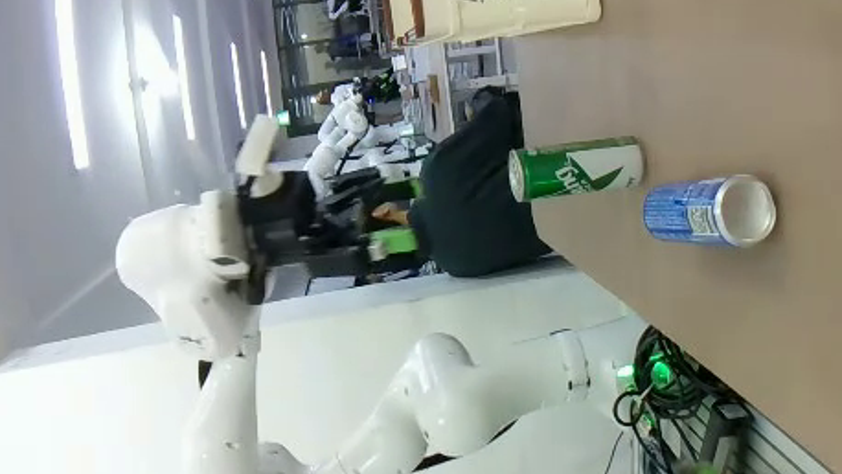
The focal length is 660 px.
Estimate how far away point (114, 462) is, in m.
1.87
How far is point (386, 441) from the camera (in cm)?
93.9
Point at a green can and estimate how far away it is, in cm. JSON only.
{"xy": [578, 171], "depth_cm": 64.0}
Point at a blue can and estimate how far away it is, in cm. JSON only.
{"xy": [712, 210], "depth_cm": 45.2}
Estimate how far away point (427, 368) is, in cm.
94.7
